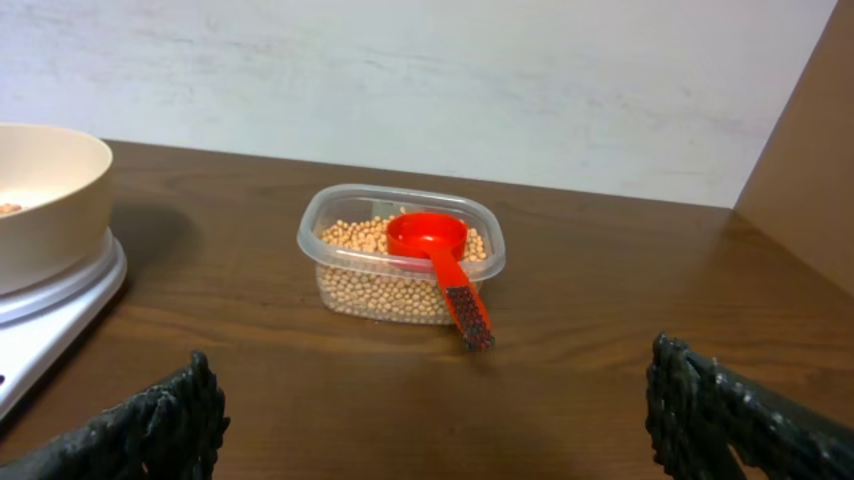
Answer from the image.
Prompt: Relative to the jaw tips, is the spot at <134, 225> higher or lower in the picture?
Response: In the picture, the spot at <134, 225> appears higher than the jaw tips.

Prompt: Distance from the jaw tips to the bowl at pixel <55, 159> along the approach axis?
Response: Approx. 0.258 meters.

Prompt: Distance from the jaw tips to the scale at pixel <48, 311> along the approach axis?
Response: Approx. 0.161 meters.

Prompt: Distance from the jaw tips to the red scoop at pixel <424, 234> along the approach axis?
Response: Approx. 0.257 meters.

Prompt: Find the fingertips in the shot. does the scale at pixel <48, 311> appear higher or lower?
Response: In the shot, the scale at pixel <48, 311> appears higher than the fingertips.

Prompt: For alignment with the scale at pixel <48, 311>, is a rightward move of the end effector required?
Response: Nope.

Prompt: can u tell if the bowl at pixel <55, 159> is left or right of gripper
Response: Left, as far as I can tell.

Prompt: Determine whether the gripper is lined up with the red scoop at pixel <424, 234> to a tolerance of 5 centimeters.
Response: Nope.

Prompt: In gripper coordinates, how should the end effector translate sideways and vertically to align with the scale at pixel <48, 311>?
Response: Go 0.245 meters left and 0.089 meters down.

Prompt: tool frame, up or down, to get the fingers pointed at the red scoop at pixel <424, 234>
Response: The gripper should go down.

